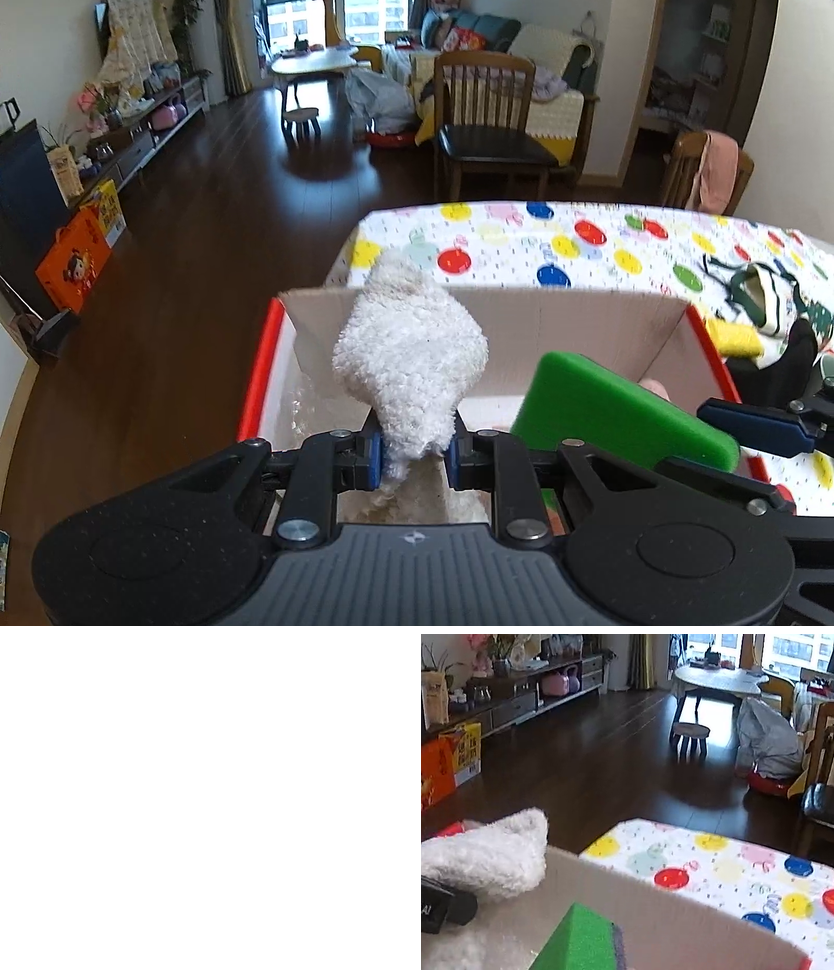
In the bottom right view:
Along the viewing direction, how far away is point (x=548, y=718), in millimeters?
3550 mm.
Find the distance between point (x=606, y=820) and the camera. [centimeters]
205.1 cm.
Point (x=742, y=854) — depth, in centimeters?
51.0 cm.
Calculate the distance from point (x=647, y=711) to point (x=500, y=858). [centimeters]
374.6 cm.
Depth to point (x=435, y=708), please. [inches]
86.2 in.
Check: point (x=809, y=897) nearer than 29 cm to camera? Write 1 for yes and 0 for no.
0
